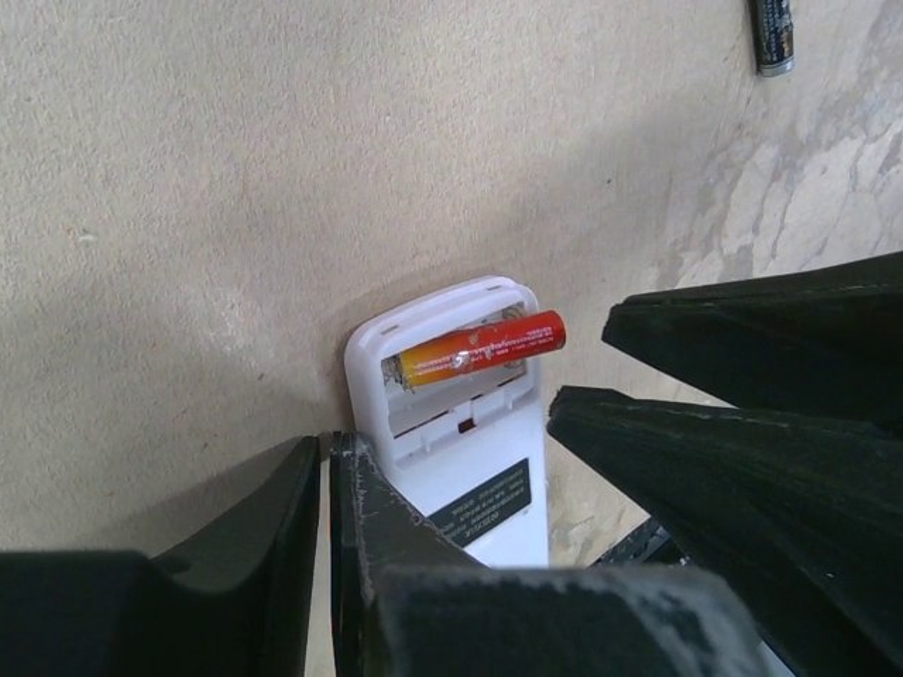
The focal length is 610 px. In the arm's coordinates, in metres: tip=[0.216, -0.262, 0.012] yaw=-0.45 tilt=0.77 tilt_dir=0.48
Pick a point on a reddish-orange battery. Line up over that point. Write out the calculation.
Reddish-orange battery: pixel (474, 349)
Spot straight below the gripper: (323, 435)
Gap right in the image ≈ 0.031 m
Gap up in the image ≈ 0.023 m
Image right, in the arm's axes = (cos(yaw), sin(yaw)) = (cos(-0.45), sin(-0.45)) = (0.900, -0.435)
Image up, in the arm's axes = (-sin(yaw), cos(yaw)) = (0.435, 0.900)
Move = gap right × image right + gap up × image up = 0.031 × (0.900, -0.435) + 0.023 × (0.435, 0.900) = (0.038, 0.007) m
Goal = tip + move = (0.216, -0.262) + (0.038, 0.007) = (0.254, -0.255) m
Length of the move = √(0.038² + 0.007²) = 0.039 m
Lined up already (within 0.02 m)? 0.039 ≥ 0.02, so no
